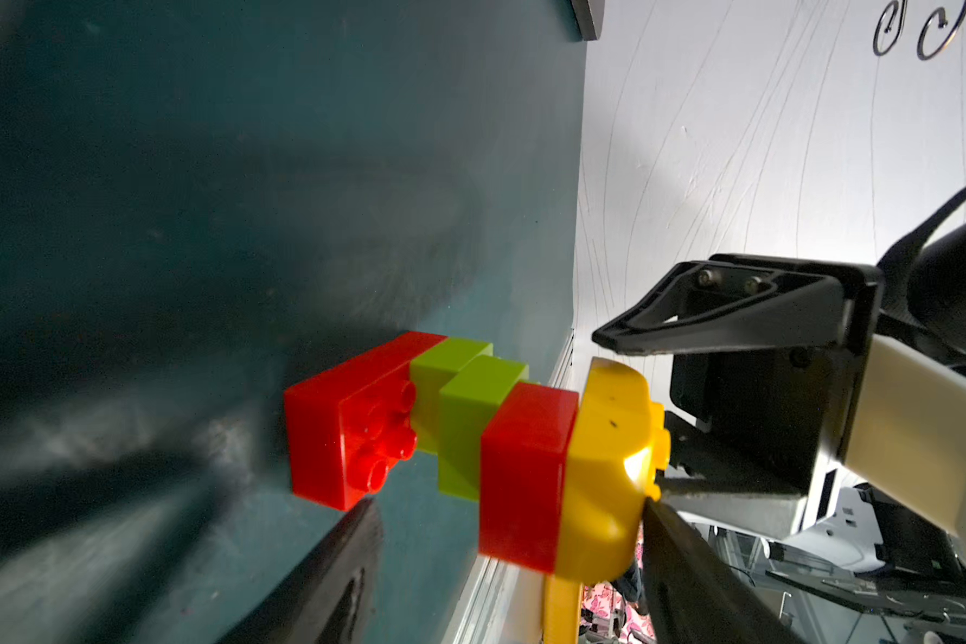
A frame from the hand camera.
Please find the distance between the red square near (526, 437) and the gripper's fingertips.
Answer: about 3.0 centimetres
